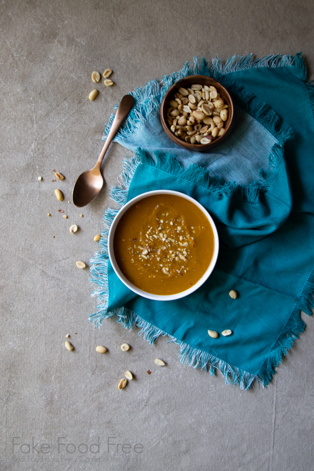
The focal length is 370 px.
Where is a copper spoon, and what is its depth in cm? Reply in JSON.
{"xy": [94, 175], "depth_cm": 52.7}
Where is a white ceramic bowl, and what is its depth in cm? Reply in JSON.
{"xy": [121, 273], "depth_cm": 48.4}
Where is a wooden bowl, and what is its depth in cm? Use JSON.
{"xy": [188, 84], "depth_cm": 50.5}
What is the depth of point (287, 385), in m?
0.53
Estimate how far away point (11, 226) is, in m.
0.54
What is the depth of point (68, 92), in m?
0.53
